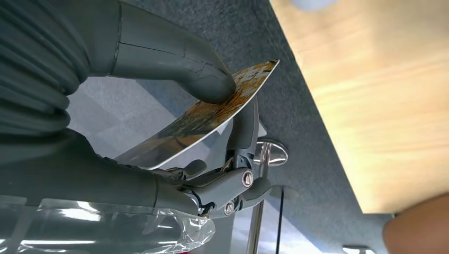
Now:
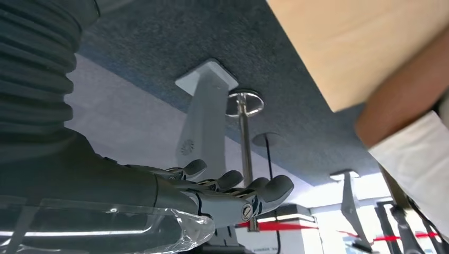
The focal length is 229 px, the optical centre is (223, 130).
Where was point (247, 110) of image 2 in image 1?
[270, 159]
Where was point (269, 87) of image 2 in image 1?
[298, 143]
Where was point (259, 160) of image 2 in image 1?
[270, 210]
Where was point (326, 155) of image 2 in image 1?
[343, 225]
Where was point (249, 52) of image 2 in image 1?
[285, 107]
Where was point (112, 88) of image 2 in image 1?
[147, 108]
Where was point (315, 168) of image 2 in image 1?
[328, 234]
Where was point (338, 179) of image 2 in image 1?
[351, 253]
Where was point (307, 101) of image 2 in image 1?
[334, 166]
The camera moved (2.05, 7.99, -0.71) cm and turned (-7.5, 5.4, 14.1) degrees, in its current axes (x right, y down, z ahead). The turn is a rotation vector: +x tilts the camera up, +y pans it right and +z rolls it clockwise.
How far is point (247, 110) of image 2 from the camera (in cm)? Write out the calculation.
In image 1: (270, 159)
Lens distortion: small
Corrected for the turn = (270, 159) rotated by (7.5, -5.4, -14.1) degrees = (250, 120)
Shift in y = 120 - 110 = 10 px
Pixels from centre = 120 - 130 = -10 px
Depth = (focal length * move down - pixels from centre * move ahead) / shift = (229 * 7.99 - (-10) * (-0.71)) / 10 = (1829.71 - 7.1) / 10 = 1822.61 / 10 = 182.3 cm
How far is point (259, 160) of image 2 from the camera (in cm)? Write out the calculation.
In image 1: (270, 210)
Lens distortion: small
Corrected for the turn = (270, 210) rotated by (7.5, -5.4, -14.1) degrees = (260, 166)
Shift in y = 166 - 160 = 6 px, too small to triangulate
Estimated depth ~ 278.4 cm
